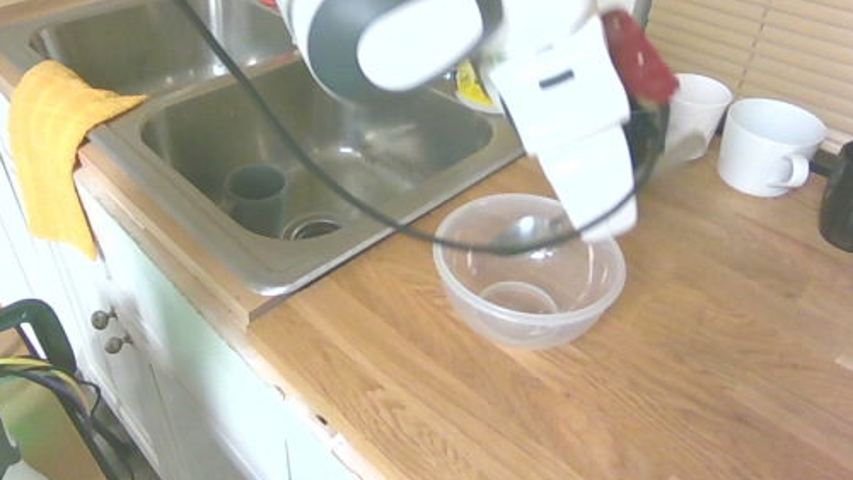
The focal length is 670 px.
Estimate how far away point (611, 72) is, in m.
0.390
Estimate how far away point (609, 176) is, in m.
0.399
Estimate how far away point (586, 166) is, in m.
0.398
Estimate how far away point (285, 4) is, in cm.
41.5
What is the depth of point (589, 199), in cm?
40.7
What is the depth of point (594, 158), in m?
0.396
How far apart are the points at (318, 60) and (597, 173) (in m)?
0.179
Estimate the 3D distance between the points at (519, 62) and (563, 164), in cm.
6.8
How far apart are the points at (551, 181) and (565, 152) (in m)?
0.019
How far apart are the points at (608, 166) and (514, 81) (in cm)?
7.6
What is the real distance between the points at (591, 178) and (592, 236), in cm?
4.7
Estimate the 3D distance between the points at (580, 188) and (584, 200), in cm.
0.9
